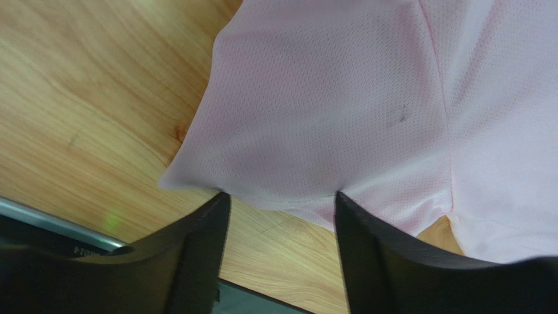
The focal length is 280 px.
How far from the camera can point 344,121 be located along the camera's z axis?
4.81 inches

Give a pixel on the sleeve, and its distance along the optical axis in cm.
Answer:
(314, 124), 12.1 cm

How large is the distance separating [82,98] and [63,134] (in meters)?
0.021

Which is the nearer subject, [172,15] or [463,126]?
[172,15]

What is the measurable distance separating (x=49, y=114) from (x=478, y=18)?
0.162 meters

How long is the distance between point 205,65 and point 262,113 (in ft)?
0.090

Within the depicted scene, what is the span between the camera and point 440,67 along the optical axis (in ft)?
0.366

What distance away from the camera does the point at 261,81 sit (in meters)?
0.104

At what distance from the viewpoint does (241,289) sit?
0.238m

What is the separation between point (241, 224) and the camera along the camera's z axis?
0.567 ft

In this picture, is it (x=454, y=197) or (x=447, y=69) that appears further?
(x=454, y=197)

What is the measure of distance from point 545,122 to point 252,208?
0.162 m

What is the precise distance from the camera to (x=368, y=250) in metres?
0.086

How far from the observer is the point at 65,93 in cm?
10.1

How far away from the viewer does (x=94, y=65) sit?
9.5 centimetres

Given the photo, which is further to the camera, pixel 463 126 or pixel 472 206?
pixel 472 206

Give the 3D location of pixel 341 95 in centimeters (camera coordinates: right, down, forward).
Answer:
(2.3, -2.5, 11.2)

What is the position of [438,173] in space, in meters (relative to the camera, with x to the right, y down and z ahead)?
(0.086, 0.008, 0.156)
